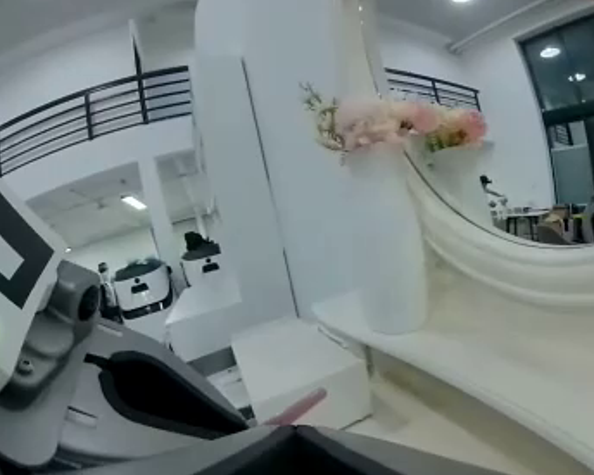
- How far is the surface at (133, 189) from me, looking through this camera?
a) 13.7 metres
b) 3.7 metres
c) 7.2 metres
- b
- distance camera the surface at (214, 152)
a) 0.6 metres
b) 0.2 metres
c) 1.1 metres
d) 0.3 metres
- c
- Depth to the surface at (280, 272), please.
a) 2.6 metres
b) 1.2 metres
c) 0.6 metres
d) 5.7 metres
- b
